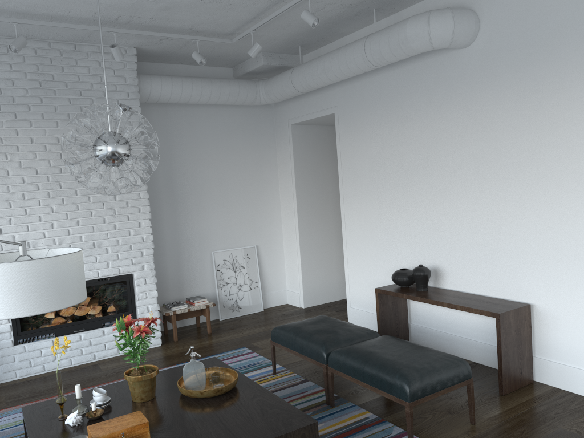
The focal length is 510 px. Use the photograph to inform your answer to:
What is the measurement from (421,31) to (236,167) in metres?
3.22

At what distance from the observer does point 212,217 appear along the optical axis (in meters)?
6.47

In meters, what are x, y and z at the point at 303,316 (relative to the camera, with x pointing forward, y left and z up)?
(6.34, -0.14, -1.23)

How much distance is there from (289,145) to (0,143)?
3.33 m

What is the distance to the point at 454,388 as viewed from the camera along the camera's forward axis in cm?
323

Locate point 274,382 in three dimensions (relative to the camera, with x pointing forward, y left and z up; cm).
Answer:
(427, 15, -138)

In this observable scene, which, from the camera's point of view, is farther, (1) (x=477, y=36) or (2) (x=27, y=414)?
(1) (x=477, y=36)

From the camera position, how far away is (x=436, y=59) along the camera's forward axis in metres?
4.49

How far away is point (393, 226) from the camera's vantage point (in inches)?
203

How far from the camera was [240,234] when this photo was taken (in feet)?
21.9

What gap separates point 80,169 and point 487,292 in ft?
10.8

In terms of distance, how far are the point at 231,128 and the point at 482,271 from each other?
3.70m

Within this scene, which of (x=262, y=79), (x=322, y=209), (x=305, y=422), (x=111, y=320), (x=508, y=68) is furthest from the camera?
(x=322, y=209)

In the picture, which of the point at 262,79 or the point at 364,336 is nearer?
the point at 364,336

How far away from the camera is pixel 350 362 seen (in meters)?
3.49

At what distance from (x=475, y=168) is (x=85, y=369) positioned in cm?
411

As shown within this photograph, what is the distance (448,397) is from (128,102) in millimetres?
4141

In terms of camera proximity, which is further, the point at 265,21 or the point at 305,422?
the point at 265,21

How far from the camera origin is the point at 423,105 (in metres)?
4.66

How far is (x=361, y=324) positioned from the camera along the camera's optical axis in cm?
572

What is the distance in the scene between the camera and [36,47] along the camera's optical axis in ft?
15.9

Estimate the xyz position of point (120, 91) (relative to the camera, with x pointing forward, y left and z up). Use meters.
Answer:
(5.27, 1.79, 1.33)

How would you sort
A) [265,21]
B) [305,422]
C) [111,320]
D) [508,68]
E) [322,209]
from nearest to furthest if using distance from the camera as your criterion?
1. [305,422]
2. [508,68]
3. [265,21]
4. [111,320]
5. [322,209]
